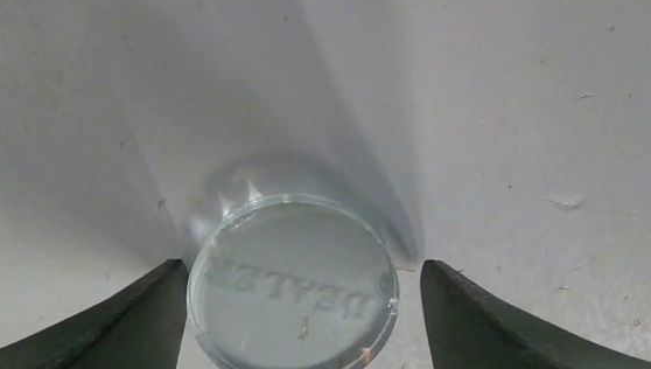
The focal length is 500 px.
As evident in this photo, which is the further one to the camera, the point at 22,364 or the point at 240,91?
the point at 240,91

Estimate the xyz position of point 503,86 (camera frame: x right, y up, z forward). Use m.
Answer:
(0.051, 0.028, 0.146)

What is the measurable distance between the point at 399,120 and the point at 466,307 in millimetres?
59

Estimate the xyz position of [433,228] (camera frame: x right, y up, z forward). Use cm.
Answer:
(3.3, -1.4, 15.5)

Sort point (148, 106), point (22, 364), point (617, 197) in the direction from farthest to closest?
point (617, 197)
point (148, 106)
point (22, 364)

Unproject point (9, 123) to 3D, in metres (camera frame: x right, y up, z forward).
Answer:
(-0.087, 0.017, 0.136)

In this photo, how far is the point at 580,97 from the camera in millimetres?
149

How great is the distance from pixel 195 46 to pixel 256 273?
67mm

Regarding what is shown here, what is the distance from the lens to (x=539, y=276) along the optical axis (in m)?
0.163

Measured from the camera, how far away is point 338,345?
15.9 centimetres

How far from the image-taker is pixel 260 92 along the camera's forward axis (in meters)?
0.140

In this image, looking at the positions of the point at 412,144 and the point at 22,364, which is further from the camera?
the point at 412,144

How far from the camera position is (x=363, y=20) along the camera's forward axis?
138 millimetres

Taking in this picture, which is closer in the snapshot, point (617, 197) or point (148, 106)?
point (148, 106)

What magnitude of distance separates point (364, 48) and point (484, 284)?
0.083 metres

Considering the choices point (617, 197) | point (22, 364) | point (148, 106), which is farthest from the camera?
point (617, 197)

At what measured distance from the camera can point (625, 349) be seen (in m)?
0.173

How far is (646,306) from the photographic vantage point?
17.0 centimetres

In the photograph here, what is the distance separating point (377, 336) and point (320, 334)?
1.9 centimetres

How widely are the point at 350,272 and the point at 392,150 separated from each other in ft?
0.128

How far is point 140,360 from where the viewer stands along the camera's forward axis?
0.336 ft

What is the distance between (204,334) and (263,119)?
7.0 cm

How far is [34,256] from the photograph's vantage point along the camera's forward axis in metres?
0.146
